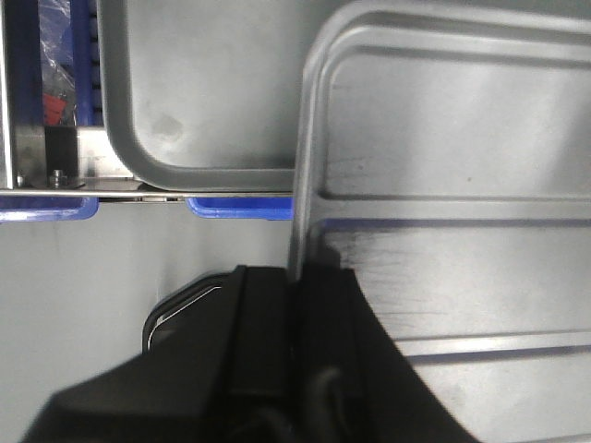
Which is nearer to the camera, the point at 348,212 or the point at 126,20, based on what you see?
the point at 348,212

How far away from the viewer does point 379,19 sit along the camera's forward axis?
0.400 feet

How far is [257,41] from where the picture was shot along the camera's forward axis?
242 millimetres

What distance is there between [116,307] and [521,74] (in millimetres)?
1031

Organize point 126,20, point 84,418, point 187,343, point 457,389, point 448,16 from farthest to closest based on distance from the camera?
1. point 126,20
2. point 457,389
3. point 448,16
4. point 187,343
5. point 84,418

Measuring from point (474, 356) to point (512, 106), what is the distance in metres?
0.09

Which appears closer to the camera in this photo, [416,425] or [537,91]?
[416,425]

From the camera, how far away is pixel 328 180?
0.437 ft

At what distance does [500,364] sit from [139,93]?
207mm

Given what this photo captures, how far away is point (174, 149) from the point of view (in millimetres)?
247

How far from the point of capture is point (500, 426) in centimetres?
17.5

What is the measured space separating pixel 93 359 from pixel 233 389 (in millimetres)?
1072

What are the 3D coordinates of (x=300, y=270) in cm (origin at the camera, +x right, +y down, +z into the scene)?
(0.4, 1.8, 11.9)

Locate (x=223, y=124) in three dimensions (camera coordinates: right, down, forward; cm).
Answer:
(-3.4, -4.2, 24.9)

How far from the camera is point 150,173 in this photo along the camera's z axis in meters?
0.24

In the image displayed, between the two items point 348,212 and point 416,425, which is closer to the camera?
point 416,425

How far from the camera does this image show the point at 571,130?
0.15 metres

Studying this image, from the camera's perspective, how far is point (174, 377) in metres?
0.07

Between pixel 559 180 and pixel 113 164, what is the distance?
24.5 cm

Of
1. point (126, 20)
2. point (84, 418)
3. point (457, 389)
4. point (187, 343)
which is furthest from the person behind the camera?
point (126, 20)

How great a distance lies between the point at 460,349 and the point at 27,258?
1009 millimetres

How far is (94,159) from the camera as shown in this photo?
0.29 m

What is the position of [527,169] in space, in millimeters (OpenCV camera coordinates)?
(79, -10, 149)
